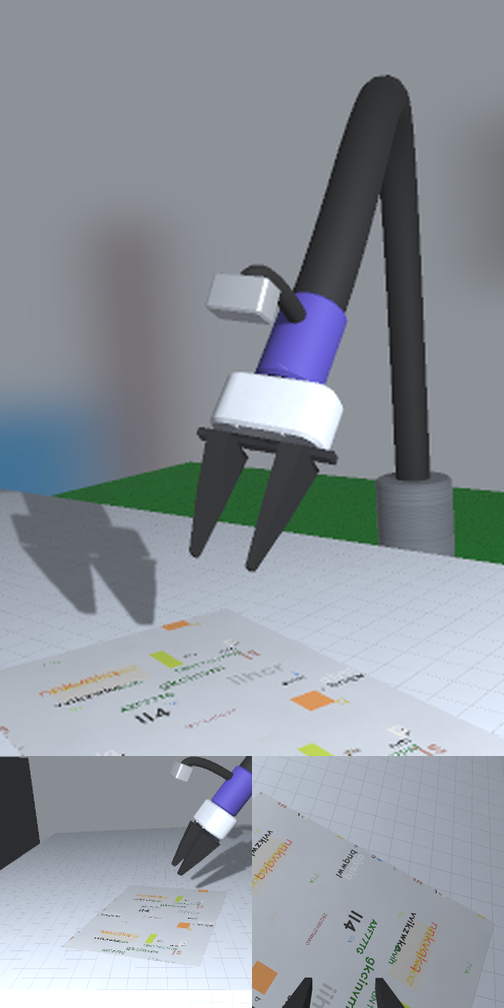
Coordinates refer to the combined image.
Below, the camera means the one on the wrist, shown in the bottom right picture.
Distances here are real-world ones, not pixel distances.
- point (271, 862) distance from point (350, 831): 0.094 m
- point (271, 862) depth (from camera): 0.234 m
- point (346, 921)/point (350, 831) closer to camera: point (346, 921)
